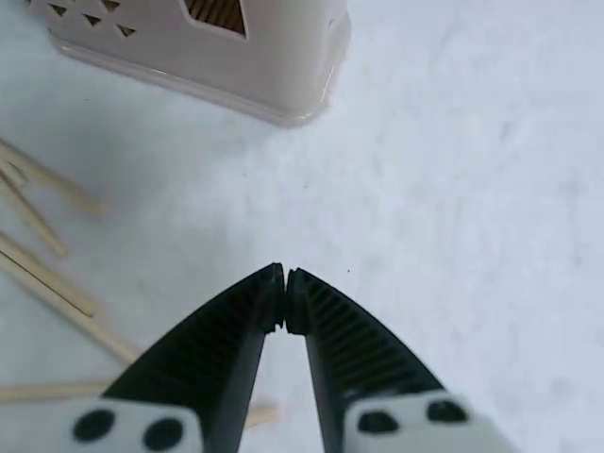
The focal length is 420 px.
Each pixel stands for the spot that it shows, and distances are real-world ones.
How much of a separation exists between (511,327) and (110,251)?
18.3 cm

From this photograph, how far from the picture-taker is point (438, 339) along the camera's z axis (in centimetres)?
18.7

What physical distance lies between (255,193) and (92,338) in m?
0.095

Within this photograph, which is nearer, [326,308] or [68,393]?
[326,308]

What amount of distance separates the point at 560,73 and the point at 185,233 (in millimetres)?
201

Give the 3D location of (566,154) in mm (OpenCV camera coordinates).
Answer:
(122, -35, 205)

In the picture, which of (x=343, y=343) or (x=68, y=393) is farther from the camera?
(x=68, y=393)

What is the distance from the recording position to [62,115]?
0.211m

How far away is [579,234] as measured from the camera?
0.644 ft

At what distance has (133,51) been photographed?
192 millimetres

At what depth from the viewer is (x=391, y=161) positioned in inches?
8.06

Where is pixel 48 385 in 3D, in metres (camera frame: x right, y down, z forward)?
(-0.112, 0.068, 0.182)

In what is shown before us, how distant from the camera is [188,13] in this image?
0.503 feet

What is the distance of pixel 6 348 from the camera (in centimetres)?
18.5

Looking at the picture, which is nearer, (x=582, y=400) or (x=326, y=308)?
(x=326, y=308)

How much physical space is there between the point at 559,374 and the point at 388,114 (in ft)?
0.458

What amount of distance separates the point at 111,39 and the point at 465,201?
0.575 ft

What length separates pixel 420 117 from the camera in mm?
210

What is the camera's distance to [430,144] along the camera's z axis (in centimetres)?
20.6

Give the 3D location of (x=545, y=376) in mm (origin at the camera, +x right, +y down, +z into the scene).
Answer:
(101, 64, 183)

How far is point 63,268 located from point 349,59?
6.67 inches
